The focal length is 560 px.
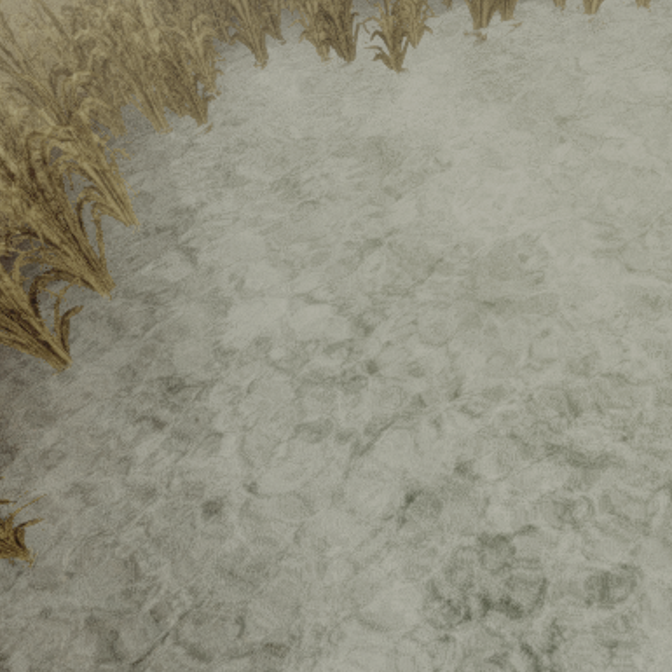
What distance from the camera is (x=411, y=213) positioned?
5.97m

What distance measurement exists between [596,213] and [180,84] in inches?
211

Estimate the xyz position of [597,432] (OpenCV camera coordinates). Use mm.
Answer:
(2004, 729, 4121)

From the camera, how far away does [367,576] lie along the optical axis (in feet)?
12.7

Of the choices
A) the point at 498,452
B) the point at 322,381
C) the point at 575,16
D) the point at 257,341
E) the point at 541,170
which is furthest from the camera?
the point at 575,16

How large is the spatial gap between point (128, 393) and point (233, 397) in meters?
0.97

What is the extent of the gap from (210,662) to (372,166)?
5132 mm

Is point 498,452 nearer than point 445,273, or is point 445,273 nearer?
point 498,452

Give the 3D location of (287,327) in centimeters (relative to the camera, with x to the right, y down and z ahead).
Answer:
(-44, -9, 533)

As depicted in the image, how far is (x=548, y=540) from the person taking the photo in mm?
3749

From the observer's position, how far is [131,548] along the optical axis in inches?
170

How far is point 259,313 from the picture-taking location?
5500 mm

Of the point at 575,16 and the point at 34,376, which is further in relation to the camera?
the point at 575,16

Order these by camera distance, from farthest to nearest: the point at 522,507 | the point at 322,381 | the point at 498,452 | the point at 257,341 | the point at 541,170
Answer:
the point at 541,170 > the point at 257,341 > the point at 322,381 > the point at 498,452 > the point at 522,507

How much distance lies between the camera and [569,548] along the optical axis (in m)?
3.69

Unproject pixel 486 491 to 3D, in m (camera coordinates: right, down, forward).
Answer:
(1.10, 1.12, 4.03)

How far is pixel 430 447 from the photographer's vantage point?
432 cm

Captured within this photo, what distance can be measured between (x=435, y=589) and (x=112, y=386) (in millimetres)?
3301

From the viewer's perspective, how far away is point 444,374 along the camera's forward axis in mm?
4685

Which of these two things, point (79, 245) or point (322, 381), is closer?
point (322, 381)

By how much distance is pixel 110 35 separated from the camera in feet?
22.3

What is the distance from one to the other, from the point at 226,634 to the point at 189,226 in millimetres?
4282

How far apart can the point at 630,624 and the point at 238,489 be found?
2824 mm
